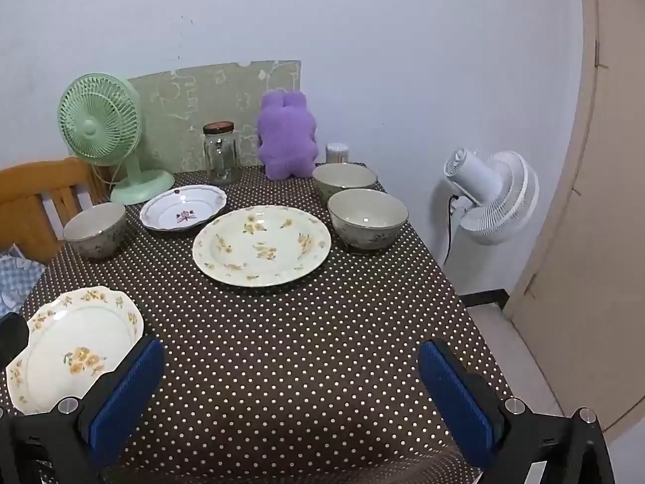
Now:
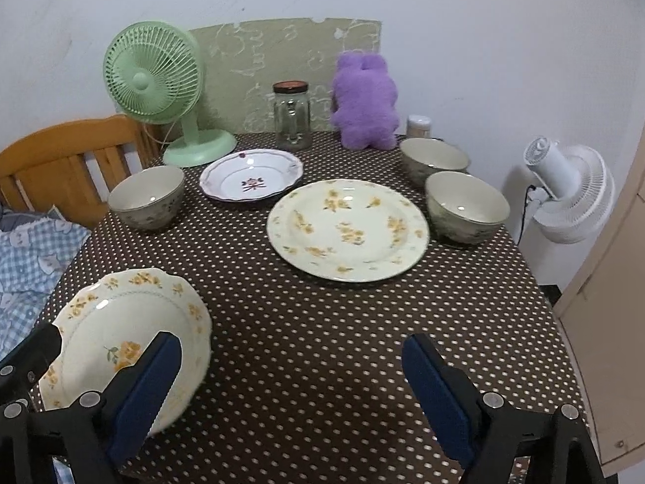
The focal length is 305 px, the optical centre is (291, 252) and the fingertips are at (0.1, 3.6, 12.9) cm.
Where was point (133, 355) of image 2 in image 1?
[84, 357]
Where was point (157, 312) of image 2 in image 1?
[103, 322]
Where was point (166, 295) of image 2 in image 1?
[110, 308]
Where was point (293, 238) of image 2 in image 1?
[214, 257]
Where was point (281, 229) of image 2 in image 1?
[204, 250]
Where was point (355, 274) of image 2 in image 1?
[261, 280]
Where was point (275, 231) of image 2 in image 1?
[198, 251]
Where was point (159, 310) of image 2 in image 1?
[105, 321]
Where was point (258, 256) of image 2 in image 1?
[186, 275]
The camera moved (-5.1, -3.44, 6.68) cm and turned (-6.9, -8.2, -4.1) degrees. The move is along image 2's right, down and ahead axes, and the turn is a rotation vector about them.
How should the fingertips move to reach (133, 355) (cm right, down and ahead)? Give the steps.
Same point in image 1: (84, 357)
Lens distortion: too large to triangulate
Estimated depth ~ 28.1 cm
Right of the camera ~ -16.9 cm
Down from the camera ~ 11.0 cm
Offset = (right, down, depth) - fingertips = (-16.9, 11.0, 28.1) - (0.1, 3.6, 12.9) = (-17.0, 7.4, 15.2) cm
Between the fingers? no
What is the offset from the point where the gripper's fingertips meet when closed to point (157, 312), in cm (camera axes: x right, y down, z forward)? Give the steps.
Same point in image 1: (103, 322)
Lens distortion: too large to triangulate
Estimated depth ~ 31.4 cm
Right of the camera ~ -15.0 cm
Down from the camera ~ 6.7 cm
Offset = (right, down, depth) - fingertips = (-15.0, 6.7, 31.4) - (0.1, 3.6, 12.9) = (-15.1, 3.1, 18.5) cm
Between the fingers? no
